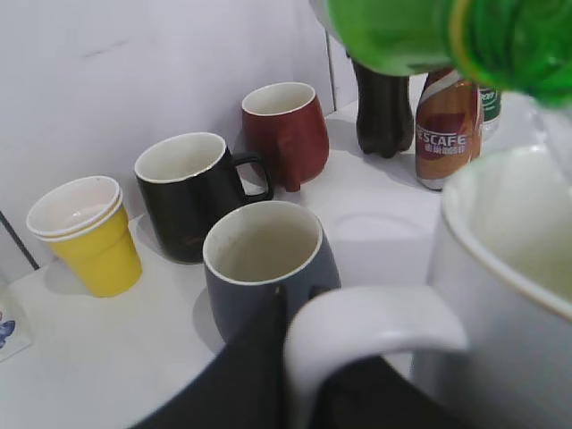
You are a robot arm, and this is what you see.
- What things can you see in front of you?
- Mugs, cups and drink bottles
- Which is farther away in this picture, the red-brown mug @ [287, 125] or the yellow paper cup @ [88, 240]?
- the red-brown mug
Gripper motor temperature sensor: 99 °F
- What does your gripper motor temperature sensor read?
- My gripper motor temperature sensor reads 99 °F.
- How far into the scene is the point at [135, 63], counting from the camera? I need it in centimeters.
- ~41.4 cm
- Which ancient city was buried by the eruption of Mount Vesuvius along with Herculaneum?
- Pompeii
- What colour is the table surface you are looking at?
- White
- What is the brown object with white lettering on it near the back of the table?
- It is a Nescafe coffee drink container.
